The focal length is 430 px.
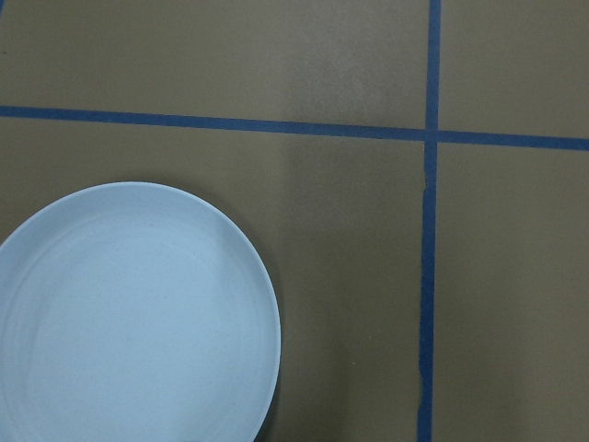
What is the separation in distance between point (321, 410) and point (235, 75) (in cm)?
27.5

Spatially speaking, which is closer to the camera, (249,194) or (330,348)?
(330,348)

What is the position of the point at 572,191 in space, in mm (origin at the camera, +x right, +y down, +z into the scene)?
(213, -21, 326)

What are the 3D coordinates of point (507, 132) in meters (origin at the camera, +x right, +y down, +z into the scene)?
(0.169, -0.070, 0.340)

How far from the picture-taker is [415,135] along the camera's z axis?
1.126 ft

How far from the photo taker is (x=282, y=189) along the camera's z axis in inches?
13.38

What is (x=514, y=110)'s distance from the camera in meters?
0.344

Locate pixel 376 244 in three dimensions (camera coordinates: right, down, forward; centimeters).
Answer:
(6.2, 1.9, 32.5)

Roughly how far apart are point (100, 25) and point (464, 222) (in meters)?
0.357

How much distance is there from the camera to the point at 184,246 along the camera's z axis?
32.5 cm

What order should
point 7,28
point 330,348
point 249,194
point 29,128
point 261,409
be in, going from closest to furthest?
point 261,409 < point 330,348 < point 249,194 < point 29,128 < point 7,28

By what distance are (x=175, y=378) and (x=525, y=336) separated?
0.834 ft

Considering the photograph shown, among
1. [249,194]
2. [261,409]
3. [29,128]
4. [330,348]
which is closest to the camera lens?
[261,409]

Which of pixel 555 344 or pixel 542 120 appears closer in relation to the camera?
pixel 555 344

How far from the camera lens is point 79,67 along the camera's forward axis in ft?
1.228

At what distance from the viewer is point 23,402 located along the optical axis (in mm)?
302

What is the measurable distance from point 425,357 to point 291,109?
220 millimetres

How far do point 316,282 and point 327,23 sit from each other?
0.224m

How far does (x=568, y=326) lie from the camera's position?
305 mm

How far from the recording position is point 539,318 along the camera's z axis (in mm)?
307

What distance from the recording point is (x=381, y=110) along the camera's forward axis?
0.349m

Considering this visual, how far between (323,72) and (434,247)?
0.171 m

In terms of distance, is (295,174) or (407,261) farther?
(295,174)
